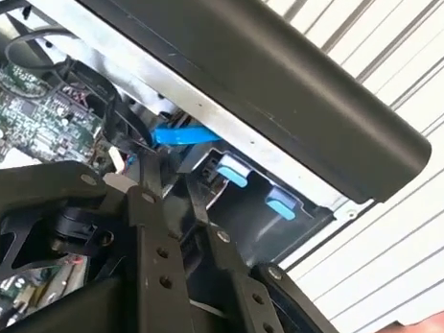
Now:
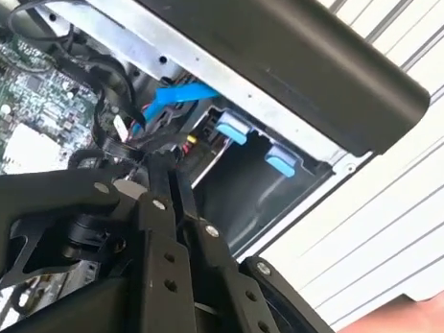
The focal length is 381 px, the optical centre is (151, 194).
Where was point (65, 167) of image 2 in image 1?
hidden
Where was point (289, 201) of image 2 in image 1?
[287, 241]
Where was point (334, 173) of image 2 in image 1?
[335, 218]
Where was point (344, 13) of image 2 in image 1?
[340, 49]
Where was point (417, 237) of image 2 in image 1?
[409, 267]
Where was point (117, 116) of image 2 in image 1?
[113, 147]
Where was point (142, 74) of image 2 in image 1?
[138, 102]
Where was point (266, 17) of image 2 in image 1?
[270, 67]
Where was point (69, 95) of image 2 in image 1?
[64, 121]
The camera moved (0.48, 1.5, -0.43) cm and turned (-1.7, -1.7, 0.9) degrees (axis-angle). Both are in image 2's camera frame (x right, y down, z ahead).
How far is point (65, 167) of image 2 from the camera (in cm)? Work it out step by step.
In image 1: hidden, so can't triangulate
Depth by eye ≈ 37.9 cm
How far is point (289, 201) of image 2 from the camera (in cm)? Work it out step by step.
In image 1: (287, 241)
Lens distortion: small
With the camera's turn undone = (287, 241) rotated by (1.7, 1.7, -0.9) degrees = (300, 228)
Disparity in y = 228 - 201 = 27 px
Pixels from centre = 228 - 194 = 34 px
Depth = (focal length * move down - pixels from centre * move ahead) / disparity = (381 * 1.5 - 34 * (-0.43)) / 27 = (571.5 - (-14.62)) / 27 = 586.12 / 27 = 21.7 cm
